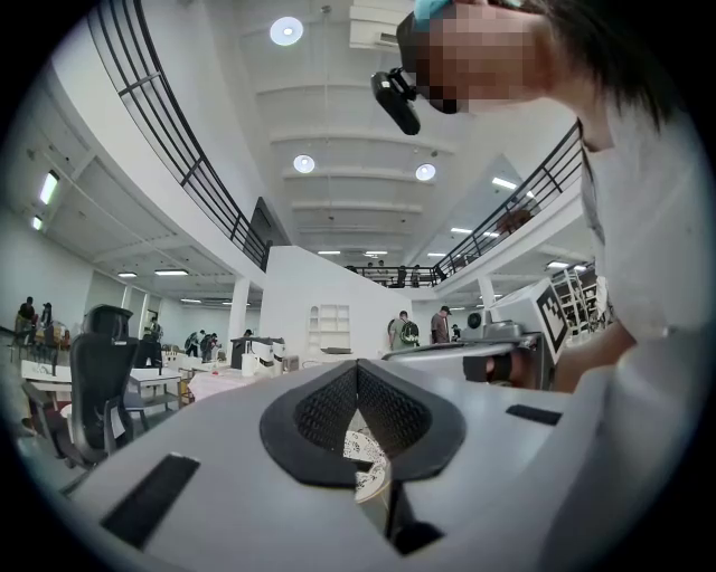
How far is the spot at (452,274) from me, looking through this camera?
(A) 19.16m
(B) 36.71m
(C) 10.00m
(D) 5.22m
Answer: (D)
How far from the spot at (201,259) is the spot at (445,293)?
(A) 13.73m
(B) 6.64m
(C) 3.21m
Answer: (B)
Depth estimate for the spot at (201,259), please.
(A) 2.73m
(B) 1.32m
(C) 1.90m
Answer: (A)
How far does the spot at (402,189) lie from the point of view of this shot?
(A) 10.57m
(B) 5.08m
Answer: (B)
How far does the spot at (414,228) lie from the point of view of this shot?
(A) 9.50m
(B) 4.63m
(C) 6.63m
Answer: (C)
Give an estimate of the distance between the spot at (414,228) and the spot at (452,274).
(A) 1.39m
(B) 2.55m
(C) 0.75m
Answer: (B)
